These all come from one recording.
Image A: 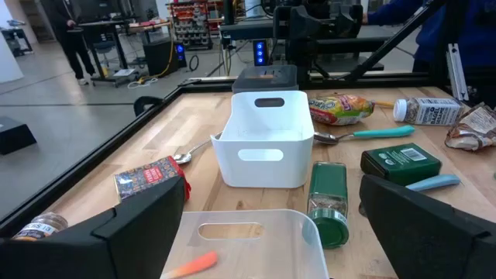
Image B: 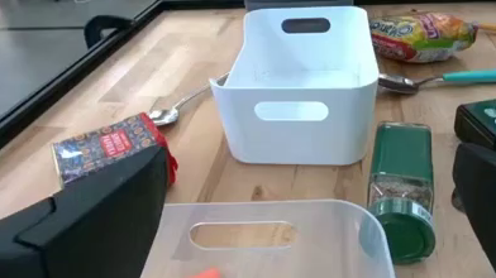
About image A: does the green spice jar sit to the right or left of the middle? right
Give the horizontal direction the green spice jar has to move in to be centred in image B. left
